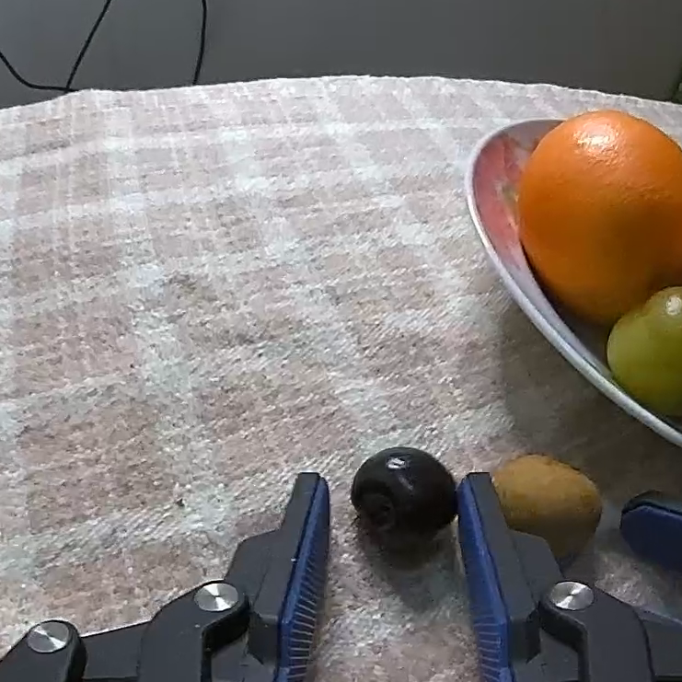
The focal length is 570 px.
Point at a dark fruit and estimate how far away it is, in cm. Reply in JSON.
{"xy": [403, 490], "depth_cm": 11.7}
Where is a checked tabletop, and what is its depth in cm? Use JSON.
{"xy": [38, 304], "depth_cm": 14.3}
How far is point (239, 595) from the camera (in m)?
0.078
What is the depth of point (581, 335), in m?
0.161
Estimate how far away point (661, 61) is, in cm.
77.1
